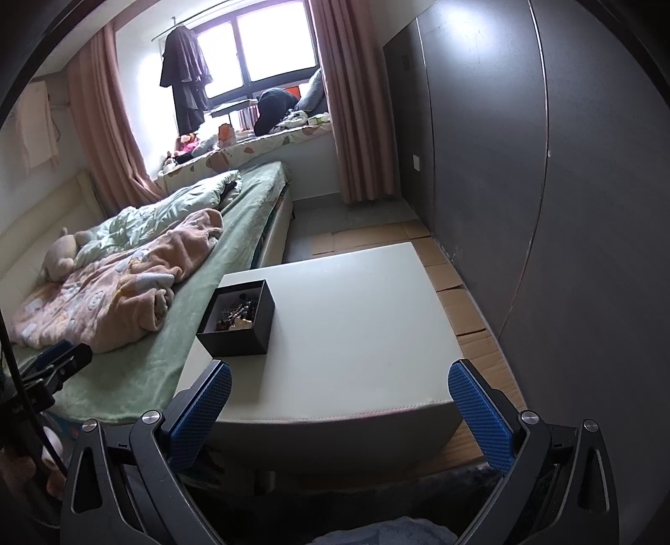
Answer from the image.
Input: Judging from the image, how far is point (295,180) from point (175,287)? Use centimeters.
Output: 145.7 cm
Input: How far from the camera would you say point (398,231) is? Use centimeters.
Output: 146.3 cm
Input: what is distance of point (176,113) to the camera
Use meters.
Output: 1.554 m
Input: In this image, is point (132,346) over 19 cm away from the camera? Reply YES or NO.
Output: YES
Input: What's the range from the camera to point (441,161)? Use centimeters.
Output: 98.8 cm
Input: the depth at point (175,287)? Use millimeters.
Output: 578 mm
